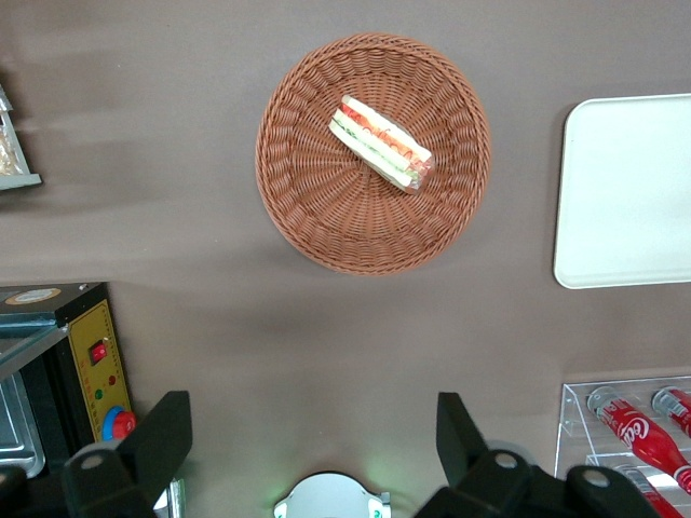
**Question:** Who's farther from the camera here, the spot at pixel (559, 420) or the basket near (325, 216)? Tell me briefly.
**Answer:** Looks like the spot at pixel (559, 420).

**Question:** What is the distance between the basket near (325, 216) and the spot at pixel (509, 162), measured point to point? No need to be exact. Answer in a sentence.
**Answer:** My estimate is 10in.

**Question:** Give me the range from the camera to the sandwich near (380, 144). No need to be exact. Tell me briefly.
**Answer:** Roughly 19in.

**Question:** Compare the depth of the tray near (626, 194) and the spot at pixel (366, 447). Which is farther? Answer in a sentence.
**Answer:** That's the spot at pixel (366, 447).

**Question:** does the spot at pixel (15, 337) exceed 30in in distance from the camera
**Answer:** Nope

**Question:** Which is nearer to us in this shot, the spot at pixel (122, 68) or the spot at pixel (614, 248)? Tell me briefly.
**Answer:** The spot at pixel (122, 68), it seems.

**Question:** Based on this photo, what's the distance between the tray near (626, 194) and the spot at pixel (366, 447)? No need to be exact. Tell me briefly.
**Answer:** Estimated: 22in.

